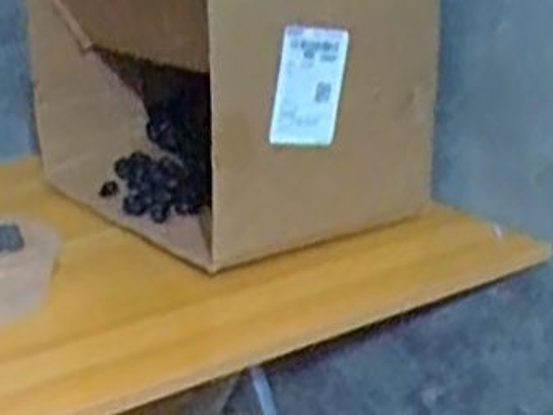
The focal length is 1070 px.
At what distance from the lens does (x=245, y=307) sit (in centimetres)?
97.3

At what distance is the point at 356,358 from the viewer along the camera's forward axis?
1413 mm

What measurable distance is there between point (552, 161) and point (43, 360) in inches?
21.39

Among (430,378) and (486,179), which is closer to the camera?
(486,179)

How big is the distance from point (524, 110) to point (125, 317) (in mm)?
443

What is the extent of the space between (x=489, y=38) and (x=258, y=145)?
265 mm

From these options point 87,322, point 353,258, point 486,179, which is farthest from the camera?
point 486,179

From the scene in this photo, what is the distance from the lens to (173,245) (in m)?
1.055

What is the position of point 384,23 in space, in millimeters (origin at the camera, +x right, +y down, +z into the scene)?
(107, -181, 1066)

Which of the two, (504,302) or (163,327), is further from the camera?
(504,302)

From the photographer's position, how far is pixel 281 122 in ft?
3.309

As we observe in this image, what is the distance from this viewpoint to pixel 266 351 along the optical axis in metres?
0.887

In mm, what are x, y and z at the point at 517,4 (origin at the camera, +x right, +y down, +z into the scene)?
(234, -198, 1051)

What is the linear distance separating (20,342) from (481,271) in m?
0.458

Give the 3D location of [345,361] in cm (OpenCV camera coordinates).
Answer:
(9.3, 20.7, 143.1)

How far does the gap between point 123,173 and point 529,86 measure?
47.2cm

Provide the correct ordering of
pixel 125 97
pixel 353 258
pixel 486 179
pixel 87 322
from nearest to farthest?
pixel 87 322 → pixel 353 258 → pixel 486 179 → pixel 125 97

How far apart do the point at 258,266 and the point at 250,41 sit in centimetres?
21.0

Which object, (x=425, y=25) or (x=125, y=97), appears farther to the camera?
(x=125, y=97)

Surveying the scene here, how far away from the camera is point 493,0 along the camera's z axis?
42.18 inches

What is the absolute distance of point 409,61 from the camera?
1082mm

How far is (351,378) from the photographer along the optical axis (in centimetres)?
143.2

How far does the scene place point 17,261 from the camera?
3.378 ft
